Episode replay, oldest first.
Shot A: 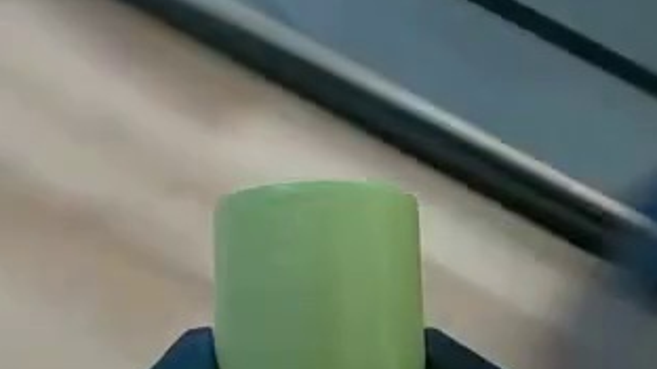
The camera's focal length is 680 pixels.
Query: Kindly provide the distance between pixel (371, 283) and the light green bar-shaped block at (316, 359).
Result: 12 millimetres or so.
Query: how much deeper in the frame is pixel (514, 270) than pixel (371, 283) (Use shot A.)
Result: Pixel (514, 270) is 303 millimetres farther back.
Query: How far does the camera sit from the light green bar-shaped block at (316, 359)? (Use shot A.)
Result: Close to 86 millimetres.
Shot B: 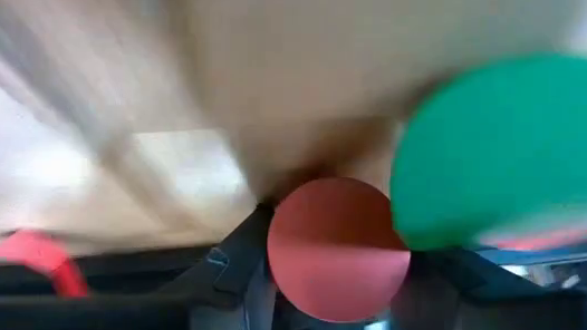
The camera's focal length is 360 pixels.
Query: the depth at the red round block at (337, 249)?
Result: About 80 millimetres.
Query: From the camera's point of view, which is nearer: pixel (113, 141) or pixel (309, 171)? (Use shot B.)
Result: Pixel (113, 141) is the nearer one.
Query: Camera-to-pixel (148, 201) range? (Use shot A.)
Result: Somewhere near 368 millimetres.
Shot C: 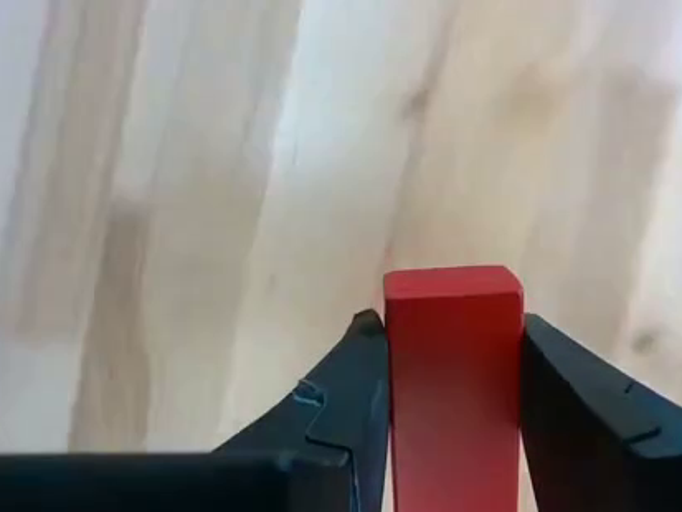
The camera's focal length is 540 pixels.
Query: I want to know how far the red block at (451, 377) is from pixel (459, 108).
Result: I'd say 108 millimetres.
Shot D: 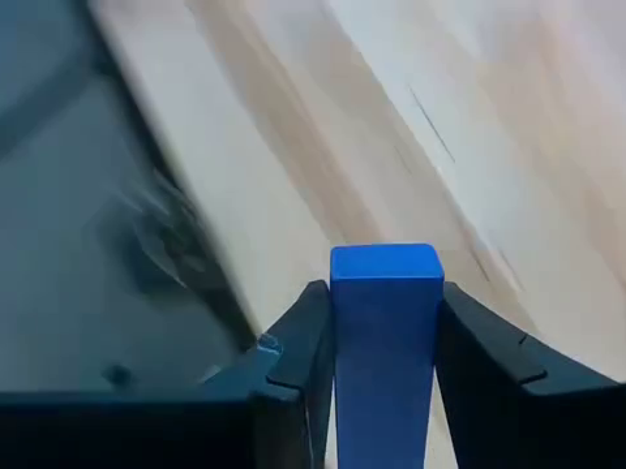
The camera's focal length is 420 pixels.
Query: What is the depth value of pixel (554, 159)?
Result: Depth: 207 millimetres.
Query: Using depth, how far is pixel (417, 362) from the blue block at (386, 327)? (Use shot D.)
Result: Somewhere around 13 millimetres.
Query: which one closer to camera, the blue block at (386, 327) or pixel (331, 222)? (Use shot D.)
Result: The blue block at (386, 327) is in front.
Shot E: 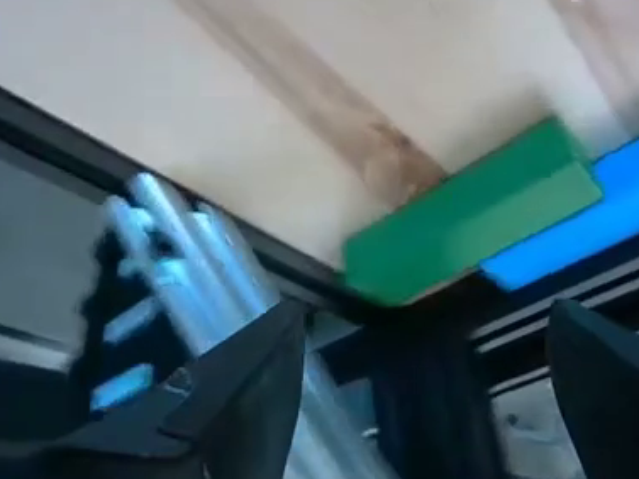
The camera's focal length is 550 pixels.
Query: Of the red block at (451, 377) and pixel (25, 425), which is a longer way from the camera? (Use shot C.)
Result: The farther one is pixel (25, 425).
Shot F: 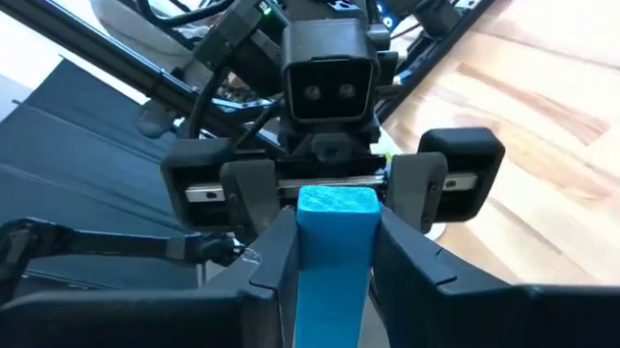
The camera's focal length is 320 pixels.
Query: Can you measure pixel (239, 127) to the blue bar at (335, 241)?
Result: About 433 millimetres.
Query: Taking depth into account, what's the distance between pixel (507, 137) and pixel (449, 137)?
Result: Approximately 288 millimetres.
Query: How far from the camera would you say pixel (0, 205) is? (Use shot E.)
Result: Estimated at 151 millimetres.
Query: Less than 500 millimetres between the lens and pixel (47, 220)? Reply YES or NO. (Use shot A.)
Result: YES.
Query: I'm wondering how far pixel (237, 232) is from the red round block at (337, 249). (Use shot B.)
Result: Somewhere around 23 millimetres.
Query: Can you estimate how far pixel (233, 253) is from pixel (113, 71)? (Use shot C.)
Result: I'd say 62 millimetres.
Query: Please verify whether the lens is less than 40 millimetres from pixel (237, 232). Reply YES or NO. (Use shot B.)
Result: NO.
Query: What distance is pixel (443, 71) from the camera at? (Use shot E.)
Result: It's about 128 millimetres away.
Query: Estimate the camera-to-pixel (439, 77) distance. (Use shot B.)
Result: About 65 millimetres.
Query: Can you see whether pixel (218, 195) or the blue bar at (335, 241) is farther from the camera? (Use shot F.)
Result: Pixel (218, 195) sits farther back.
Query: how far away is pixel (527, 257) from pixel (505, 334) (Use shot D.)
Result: Roughly 156 millimetres in a straight line.
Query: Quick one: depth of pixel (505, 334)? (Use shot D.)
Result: It's roughly 73 millimetres from the lens.
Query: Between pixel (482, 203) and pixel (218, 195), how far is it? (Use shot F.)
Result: They're about 160 millimetres apart.
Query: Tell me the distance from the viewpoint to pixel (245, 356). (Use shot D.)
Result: 69 millimetres, roughly.
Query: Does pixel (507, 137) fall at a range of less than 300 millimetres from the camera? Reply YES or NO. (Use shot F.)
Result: NO.
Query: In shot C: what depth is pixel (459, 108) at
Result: I'd estimate 171 millimetres.
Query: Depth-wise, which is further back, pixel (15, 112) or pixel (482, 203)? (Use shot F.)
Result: Pixel (15, 112), by depth.
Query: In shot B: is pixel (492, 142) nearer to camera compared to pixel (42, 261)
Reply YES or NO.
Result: YES.
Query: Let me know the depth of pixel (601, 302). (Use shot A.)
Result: Roughly 393 millimetres from the viewpoint.
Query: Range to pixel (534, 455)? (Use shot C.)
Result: 85 millimetres from the camera.
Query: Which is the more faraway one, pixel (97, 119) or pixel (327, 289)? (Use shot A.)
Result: Pixel (97, 119), it's more distant.
